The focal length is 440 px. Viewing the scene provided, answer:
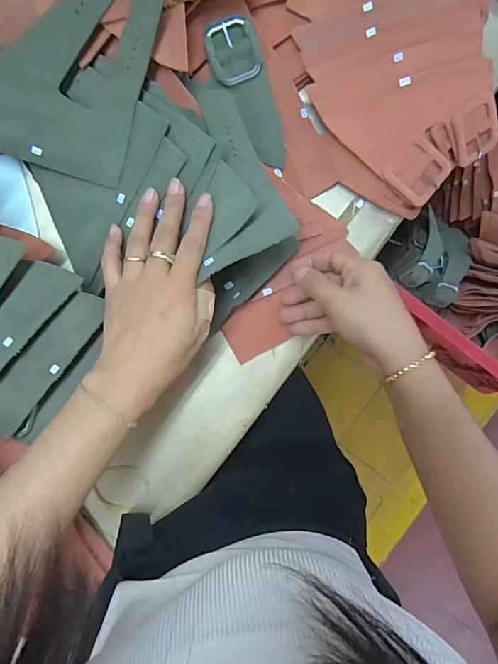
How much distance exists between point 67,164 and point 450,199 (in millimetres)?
592

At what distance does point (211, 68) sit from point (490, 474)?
386mm

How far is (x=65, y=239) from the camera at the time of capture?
38.6 cm

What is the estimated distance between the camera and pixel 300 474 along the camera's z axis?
1.367 ft

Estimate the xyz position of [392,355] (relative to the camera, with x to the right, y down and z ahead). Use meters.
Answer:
(0.102, 0.017, 0.310)

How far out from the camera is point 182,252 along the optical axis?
32.4 cm

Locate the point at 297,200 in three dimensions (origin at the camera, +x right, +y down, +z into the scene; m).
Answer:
(0.043, -0.117, 0.385)

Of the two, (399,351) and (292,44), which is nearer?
(399,351)

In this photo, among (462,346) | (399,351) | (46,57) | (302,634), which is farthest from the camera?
(462,346)

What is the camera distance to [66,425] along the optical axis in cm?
29.7

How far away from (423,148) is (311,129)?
0.10m

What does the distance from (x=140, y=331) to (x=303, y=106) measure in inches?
10.04

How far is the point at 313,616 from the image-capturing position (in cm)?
18.7

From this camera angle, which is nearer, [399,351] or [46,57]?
[399,351]

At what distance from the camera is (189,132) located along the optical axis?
34.3 cm

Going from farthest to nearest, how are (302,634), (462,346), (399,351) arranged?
(462,346), (399,351), (302,634)

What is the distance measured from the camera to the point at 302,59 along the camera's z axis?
1.243 ft

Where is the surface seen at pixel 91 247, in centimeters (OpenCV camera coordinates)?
(-13.9, -7.4, 38.2)

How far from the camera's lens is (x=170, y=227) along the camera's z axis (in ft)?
1.10

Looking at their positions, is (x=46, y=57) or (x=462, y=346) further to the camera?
(x=462, y=346)

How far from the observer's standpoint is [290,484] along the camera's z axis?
0.41 m

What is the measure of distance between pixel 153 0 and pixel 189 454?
379 millimetres

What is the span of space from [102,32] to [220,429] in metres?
0.35
